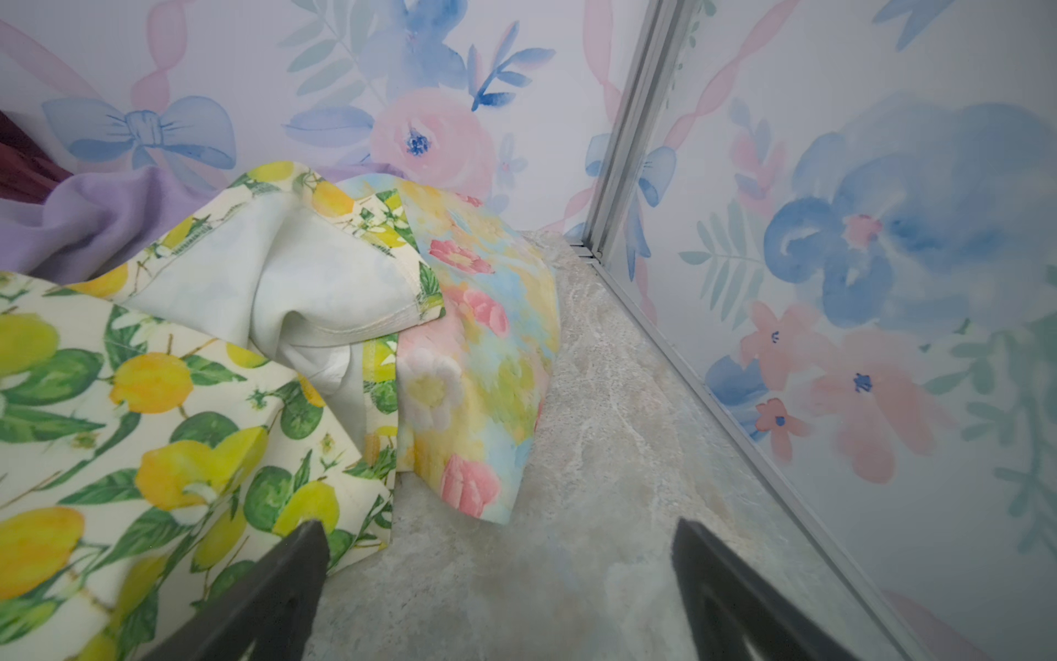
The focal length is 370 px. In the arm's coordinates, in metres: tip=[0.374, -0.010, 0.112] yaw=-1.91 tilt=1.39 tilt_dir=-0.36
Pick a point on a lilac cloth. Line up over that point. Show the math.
Lilac cloth: pixel (104, 214)
Where the gripper would land: below the picture
Error right in the picture ≈ -0.230 m
Error up in the picture ≈ 0.169 m
Picture right, in the arm's axes = (cos(yaw), sin(yaw)) = (cos(-1.91), sin(-1.91)) = (-0.333, -0.943)
Picture up, in the arm's axes = (-sin(yaw), cos(yaw)) = (0.943, -0.333)
Move = error right · picture right + error up · picture up = -0.230 · (-0.333, -0.943) + 0.169 · (0.943, -0.333) = (0.236, 0.161) m
Goal = tip + move = (0.374, -0.010) + (0.236, 0.161) = (0.610, 0.151) m
Length of the move = √(0.236² + 0.161²) = 0.286 m
Lined up before moving (within 0.02 m)? 0.286 ≥ 0.02, so no
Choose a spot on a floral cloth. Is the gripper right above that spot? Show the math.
Floral cloth: pixel (475, 361)
Where the gripper would land: below the picture
Error right in the picture ≈ -0.007 m
Error up in the picture ≈ 0.111 m
Picture right, in the arm's axes = (cos(yaw), sin(yaw)) = (cos(-1.91), sin(-1.91)) = (-0.333, -0.943)
Picture up, in the arm's axes = (-sin(yaw), cos(yaw)) = (0.943, -0.333)
Move = error right · picture right + error up · picture up = -0.007 · (-0.333, -0.943) + 0.111 · (0.943, -0.333) = (0.107, -0.030) m
Goal = tip + move = (0.374, -0.010) + (0.107, -0.030) = (0.481, -0.040) m
Length of the move = √(0.107² + (-0.030)²) = 0.111 m
Lined up (within 0.02 m)? 0.111 ≥ 0.02, so no
